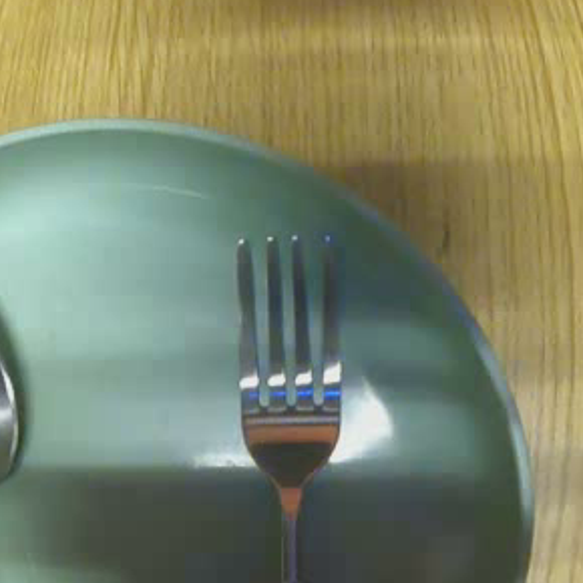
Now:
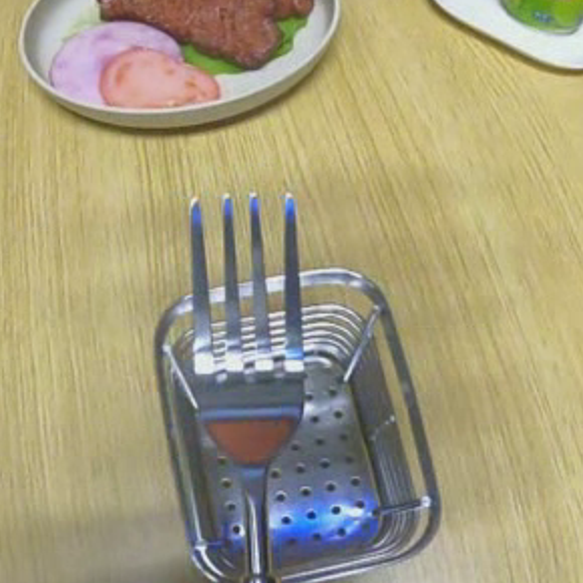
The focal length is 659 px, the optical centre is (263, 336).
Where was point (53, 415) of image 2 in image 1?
out of view
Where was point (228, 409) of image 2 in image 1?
moved
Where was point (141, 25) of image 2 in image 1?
out of view
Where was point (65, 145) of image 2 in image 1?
out of view
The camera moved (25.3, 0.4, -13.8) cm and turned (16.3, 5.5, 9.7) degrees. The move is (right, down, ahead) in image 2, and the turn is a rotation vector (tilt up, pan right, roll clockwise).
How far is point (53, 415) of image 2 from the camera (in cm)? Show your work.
Match in image 1: out of view, so can't triangulate
Estimated depth ≈ 30.4 cm
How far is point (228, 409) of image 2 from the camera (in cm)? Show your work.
Match in image 1: it moved, so can't triangulate
Estimated depth ≈ 14.6 cm
